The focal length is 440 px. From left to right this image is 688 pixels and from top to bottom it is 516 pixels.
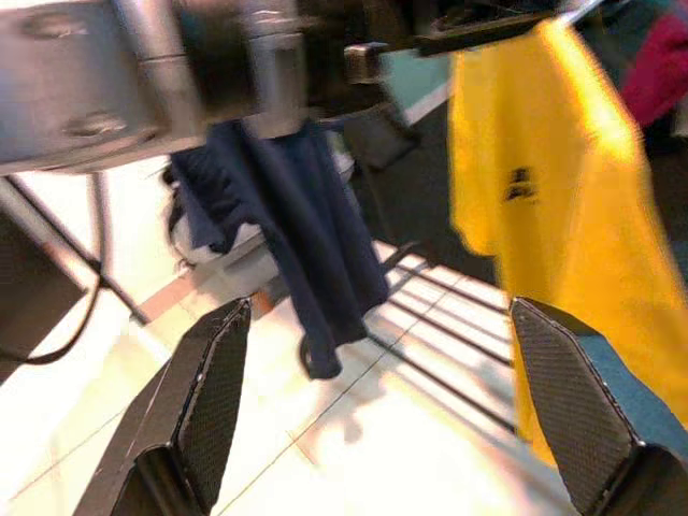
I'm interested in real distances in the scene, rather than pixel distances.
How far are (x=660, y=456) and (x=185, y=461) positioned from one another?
0.239 feet

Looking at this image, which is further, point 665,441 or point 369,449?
point 369,449

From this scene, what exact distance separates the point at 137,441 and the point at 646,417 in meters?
0.080

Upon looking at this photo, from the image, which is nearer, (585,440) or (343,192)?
(585,440)

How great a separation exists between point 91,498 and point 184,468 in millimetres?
13

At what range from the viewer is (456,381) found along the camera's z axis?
918 millimetres

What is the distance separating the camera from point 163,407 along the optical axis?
0.241ft

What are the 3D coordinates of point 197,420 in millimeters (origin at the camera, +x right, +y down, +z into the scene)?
(-24, 29, 75)

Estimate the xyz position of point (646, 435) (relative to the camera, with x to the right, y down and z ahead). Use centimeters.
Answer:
(4.7, 2.8, 6.7)

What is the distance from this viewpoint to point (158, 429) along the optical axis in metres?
0.070

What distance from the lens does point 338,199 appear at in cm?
72.4

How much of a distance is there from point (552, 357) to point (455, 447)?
2.705 feet

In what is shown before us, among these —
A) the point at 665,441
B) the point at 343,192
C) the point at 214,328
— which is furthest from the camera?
the point at 343,192

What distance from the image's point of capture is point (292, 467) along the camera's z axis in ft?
3.015

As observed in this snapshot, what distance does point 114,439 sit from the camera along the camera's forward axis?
0.071m

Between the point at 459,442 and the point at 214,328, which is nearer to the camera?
the point at 214,328

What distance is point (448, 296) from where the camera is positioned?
1102mm

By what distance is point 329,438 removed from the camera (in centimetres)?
93.3

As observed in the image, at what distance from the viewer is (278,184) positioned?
23.67 inches

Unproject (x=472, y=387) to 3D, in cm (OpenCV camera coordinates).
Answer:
(27.4, 27.4, 89.5)

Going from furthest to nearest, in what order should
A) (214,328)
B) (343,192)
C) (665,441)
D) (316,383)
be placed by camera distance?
(316,383), (343,192), (214,328), (665,441)

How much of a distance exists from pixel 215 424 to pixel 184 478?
0.48 inches

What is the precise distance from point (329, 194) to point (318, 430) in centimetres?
54.2
